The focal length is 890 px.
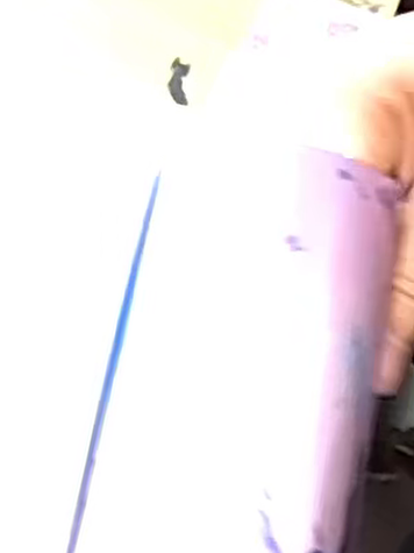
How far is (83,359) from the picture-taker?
464 millimetres

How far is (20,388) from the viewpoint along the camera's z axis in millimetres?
460

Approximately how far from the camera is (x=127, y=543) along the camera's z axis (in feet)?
1.474

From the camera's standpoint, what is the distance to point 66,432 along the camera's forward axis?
0.463m

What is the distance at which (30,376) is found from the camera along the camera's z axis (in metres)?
0.461

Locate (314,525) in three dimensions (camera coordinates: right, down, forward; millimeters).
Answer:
(23, 52, 193)

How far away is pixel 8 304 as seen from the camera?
45.5 cm

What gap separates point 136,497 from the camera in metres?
0.455

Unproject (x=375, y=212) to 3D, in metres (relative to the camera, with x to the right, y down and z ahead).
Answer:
(0.040, -0.015, 0.211)

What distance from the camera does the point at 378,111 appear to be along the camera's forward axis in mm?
214

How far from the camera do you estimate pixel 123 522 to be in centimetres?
45.0

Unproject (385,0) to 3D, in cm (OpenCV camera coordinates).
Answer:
(8.2, -12.6, 39.2)
